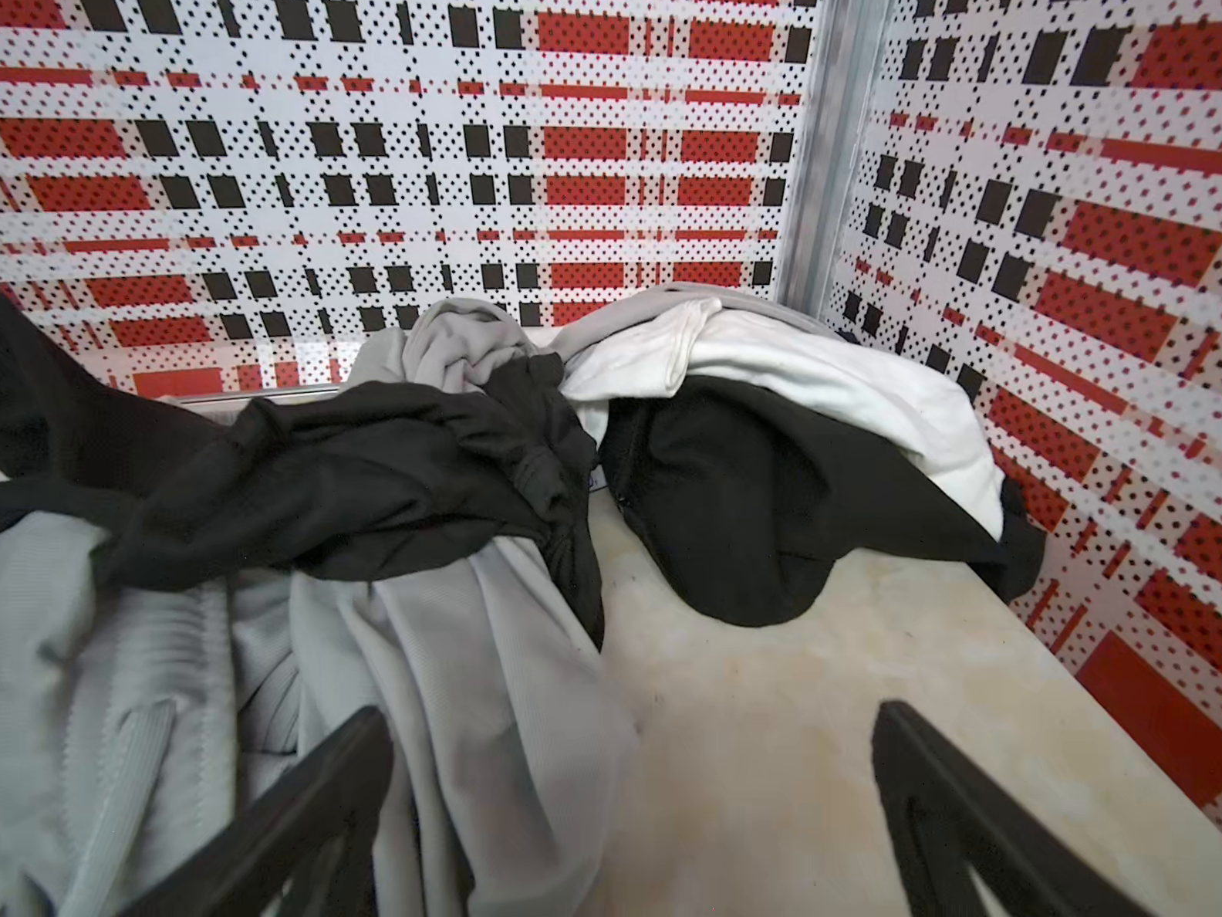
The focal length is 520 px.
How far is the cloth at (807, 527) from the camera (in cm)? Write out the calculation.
Actual size ≈ 10.7 cm
Edges: (768, 624), (850, 426)
Apparent size = √((850 - 768)² + (624 - 426)²) = 214 px
Depth = focal length × actual size / apparent size = 520 × 10.7 / 214 = 26.0 cm
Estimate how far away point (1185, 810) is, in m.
0.198
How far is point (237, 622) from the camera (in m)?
0.165
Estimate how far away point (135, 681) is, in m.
0.136
